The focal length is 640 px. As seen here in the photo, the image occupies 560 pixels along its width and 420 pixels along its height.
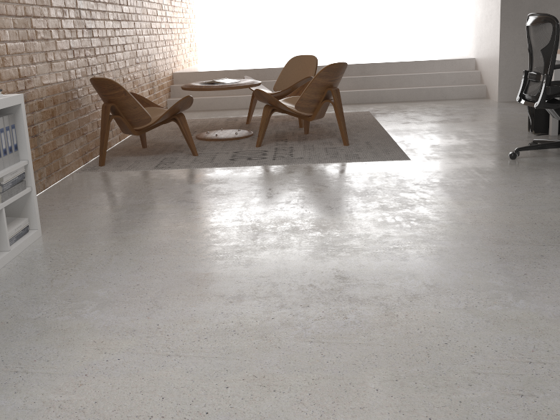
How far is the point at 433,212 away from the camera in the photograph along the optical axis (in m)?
3.66

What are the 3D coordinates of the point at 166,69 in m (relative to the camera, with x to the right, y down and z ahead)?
(-1.61, -2.00, 8.89)

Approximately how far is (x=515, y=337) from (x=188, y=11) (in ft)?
32.1

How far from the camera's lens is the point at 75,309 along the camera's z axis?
2579mm

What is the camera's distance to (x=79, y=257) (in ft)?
10.4

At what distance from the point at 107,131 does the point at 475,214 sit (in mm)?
3158

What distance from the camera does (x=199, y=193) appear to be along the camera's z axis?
14.1 ft

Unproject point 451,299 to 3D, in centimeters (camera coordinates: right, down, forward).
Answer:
(67, 35, 253)

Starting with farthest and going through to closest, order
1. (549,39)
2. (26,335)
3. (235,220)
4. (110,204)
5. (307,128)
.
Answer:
(307,128) → (549,39) → (110,204) → (235,220) → (26,335)

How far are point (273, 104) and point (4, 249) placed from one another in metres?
3.13

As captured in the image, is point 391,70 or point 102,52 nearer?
point 102,52

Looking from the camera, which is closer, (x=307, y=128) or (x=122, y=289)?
(x=122, y=289)

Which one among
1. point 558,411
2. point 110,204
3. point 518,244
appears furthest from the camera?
point 110,204

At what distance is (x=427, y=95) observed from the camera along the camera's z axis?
28.7ft

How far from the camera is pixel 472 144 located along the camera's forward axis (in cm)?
555

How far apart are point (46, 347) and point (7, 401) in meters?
0.33

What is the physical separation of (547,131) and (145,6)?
490 cm

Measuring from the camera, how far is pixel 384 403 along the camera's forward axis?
1.87m

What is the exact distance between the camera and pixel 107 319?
2.48m

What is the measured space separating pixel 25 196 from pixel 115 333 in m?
1.44

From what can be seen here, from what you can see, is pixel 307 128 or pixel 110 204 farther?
pixel 307 128

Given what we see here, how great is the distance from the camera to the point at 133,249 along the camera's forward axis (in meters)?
3.27

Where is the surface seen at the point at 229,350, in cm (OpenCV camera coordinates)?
(-17, 48, 221)
